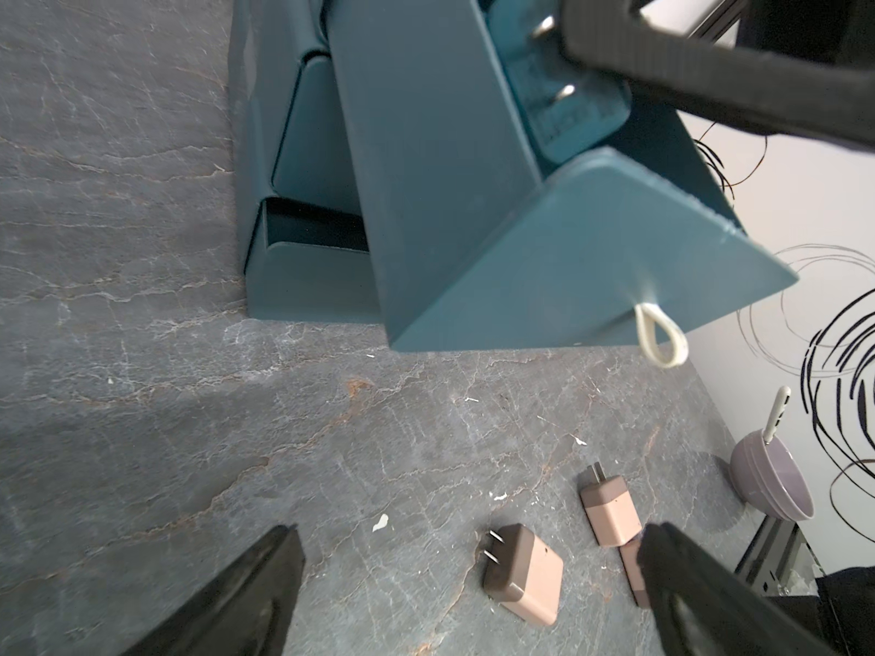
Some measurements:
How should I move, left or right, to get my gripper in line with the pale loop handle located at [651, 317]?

right

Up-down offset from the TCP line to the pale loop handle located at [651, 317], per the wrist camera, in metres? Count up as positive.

0.036

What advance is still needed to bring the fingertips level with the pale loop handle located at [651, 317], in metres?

0.051

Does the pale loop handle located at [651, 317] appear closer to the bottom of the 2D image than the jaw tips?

no

